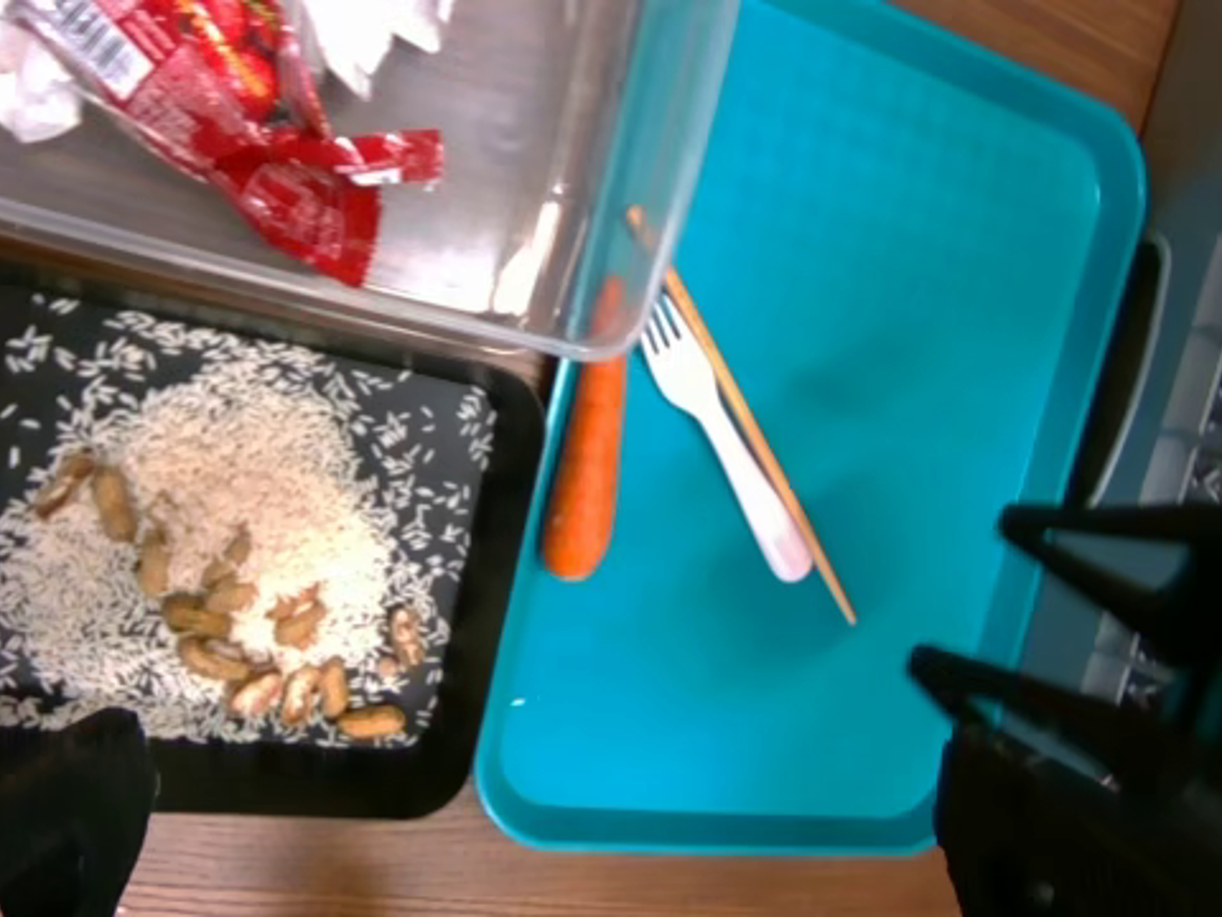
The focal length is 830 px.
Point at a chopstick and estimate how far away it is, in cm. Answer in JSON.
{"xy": [683, 296], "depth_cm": 37.0}
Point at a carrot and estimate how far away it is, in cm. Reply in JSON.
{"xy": [586, 467], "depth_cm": 35.1}
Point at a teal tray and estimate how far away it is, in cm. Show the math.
Position in the image: (711, 724)
Edges: (672, 849), (989, 57)
Size in the image = sqrt((989 - 672)^2 + (849 - 57)^2) = 853 px
Physical size: about 41.7 cm
Distance from the camera = focal length * physical size / size in the image = 830 * 41.7 / 853 = 40.6 cm
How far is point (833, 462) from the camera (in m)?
0.415
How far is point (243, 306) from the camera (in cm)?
31.9
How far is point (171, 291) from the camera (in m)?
0.309
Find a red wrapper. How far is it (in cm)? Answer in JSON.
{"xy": [192, 64], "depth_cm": 26.7}
